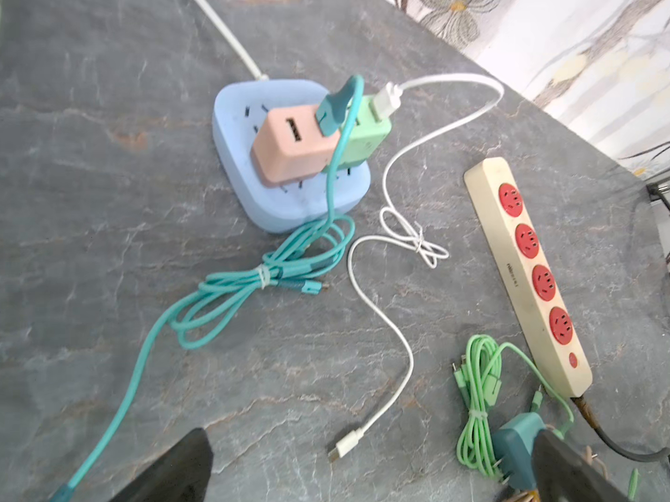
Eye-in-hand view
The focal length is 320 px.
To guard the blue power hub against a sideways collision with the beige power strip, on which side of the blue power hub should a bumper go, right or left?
Right

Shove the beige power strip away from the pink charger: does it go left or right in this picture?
Right

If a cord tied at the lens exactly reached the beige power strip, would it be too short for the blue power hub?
No

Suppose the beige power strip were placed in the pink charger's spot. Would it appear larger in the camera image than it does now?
Yes

